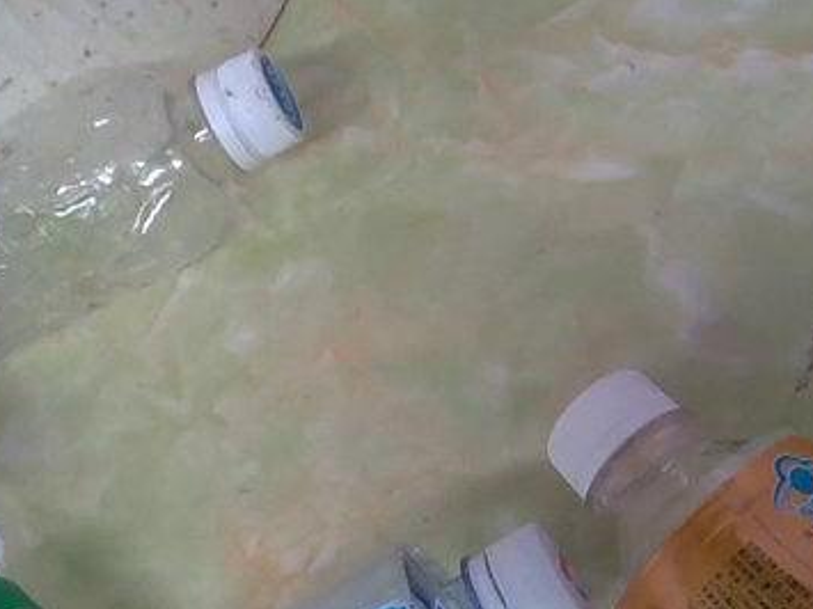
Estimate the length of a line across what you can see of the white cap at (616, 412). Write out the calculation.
True size ≈ 2.9 cm
Opposite edges: (558, 470), (650, 380)
Size in the image = √((650 - 558)² + (470 - 380)²) = 129 px
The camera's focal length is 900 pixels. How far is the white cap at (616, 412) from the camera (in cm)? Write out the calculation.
Depth = focal length · true size / size in the image = 900 · 2.9 / 129 = 20.2 cm
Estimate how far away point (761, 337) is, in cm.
23.2
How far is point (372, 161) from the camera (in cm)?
29.4
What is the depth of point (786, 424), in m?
0.223
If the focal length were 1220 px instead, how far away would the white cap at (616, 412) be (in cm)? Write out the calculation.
Depth = focal length · true size / size in the image = 1220 · 2.9 / 129 = 27.4 cm
